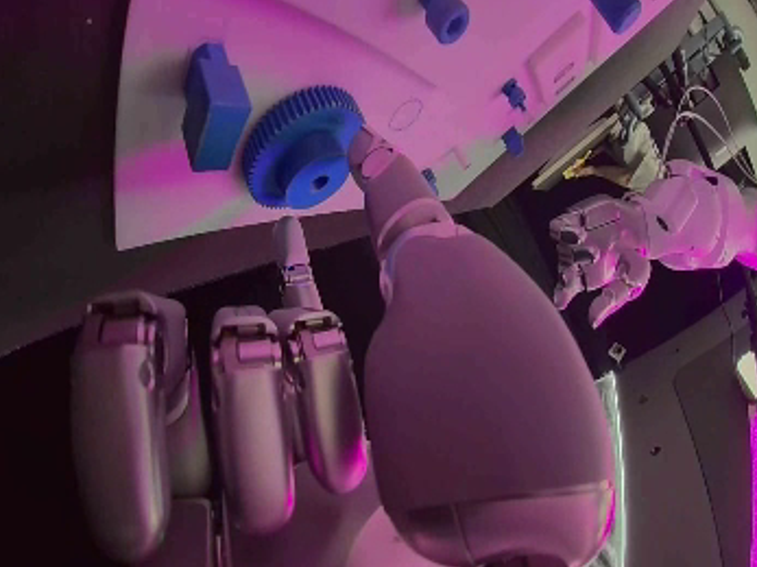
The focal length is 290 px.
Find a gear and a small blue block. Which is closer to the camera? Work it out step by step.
Gear: pixel (304, 147), depth ≈ 11.4 cm
Small blue block: pixel (217, 107), depth ≈ 6.2 cm
Compare the depths: 6.2 < 11.4
Closer: small blue block
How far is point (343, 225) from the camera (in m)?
0.28
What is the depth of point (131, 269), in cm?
13.2
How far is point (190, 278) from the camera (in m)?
0.18
